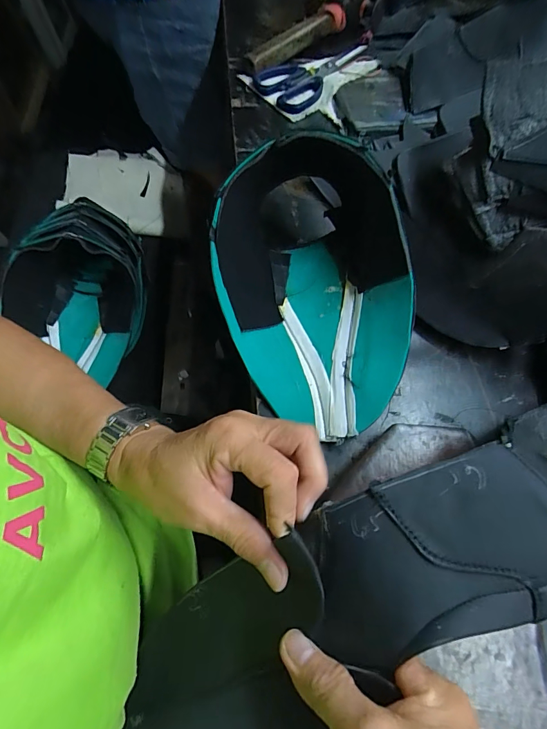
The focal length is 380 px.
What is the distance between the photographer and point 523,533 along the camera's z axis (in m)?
0.184

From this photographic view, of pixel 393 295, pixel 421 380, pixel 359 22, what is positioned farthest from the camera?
pixel 359 22

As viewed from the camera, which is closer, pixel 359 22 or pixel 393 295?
pixel 393 295

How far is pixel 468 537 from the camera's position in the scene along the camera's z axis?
0.616 ft

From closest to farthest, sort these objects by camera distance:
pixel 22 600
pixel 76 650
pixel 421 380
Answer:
pixel 22 600, pixel 76 650, pixel 421 380

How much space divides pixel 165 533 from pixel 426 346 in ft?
0.976

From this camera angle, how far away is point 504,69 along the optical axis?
0.908ft

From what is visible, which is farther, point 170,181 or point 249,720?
point 170,181

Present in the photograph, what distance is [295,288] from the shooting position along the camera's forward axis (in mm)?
378

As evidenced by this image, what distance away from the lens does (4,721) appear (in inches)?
6.34

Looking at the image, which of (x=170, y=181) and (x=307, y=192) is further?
(x=170, y=181)

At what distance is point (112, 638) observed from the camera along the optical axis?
23.1 cm

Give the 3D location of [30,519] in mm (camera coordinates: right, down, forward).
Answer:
(-125, 80, 194)

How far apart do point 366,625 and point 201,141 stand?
74.8 cm

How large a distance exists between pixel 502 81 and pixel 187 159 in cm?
59.0

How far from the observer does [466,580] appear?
18.4cm

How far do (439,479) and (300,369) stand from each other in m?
0.167

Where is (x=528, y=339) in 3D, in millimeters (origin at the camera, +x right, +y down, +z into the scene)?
(221, -22, 328)

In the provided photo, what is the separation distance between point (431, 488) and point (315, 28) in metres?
0.601

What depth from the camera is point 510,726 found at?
0.790 feet

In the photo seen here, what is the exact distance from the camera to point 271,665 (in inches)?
8.12

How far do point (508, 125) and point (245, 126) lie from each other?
339 mm

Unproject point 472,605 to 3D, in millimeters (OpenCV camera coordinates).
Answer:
(96, 116, 181)
